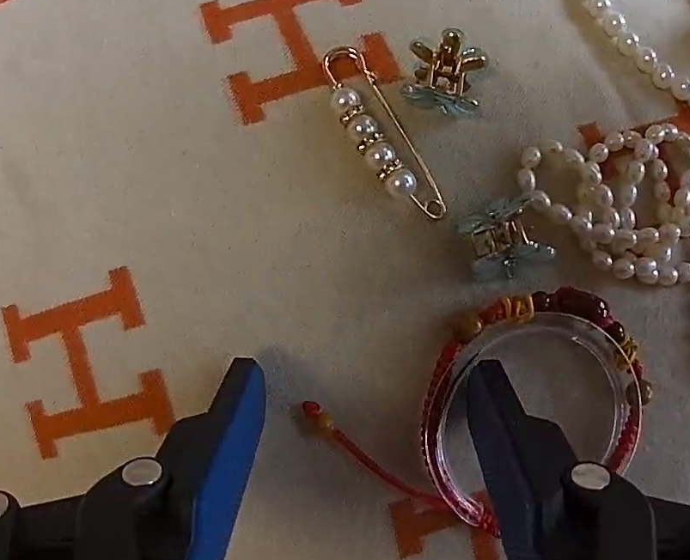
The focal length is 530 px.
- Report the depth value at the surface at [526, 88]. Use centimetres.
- 13.6 centimetres
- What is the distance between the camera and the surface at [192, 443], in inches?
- 3.5 inches
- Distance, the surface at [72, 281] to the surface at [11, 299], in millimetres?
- 23 millimetres
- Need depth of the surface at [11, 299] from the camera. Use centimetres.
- 13.2 centimetres
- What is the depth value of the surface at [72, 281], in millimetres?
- 132 millimetres
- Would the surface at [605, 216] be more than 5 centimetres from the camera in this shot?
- yep
